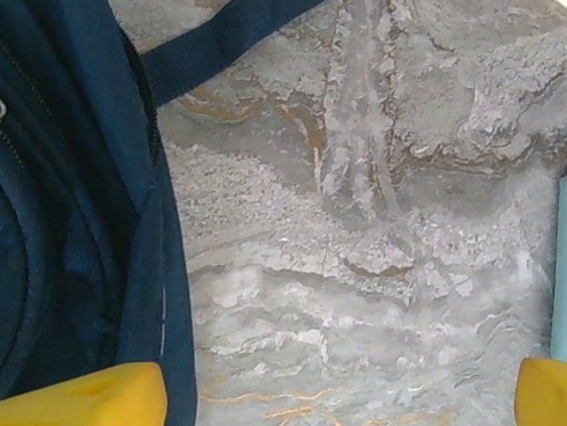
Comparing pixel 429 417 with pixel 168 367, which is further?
pixel 429 417

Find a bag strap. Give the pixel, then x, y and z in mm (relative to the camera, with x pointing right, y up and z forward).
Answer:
[246, 18], at (-18, 93, 253)

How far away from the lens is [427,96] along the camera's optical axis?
11.38 inches

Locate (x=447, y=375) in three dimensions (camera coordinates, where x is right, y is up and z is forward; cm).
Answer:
(8.5, -8.4, 27.2)

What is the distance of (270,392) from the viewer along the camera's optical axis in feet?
0.786

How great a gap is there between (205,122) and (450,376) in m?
0.178

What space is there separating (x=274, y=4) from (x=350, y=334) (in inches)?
6.52

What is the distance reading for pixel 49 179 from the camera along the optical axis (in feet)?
0.525

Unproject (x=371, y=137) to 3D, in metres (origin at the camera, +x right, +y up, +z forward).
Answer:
(0.046, 0.040, 0.273)

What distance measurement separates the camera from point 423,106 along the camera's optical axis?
0.287 m

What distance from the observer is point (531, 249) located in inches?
11.88

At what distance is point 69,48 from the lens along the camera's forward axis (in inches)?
6.56

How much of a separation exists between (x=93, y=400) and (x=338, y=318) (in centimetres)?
18.6

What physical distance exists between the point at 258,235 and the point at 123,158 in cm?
9.7

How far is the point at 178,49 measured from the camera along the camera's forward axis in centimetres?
24.2

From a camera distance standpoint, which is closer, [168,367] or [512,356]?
[168,367]

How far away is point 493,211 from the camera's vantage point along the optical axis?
295 mm

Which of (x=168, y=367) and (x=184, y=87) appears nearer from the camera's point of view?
(x=168, y=367)
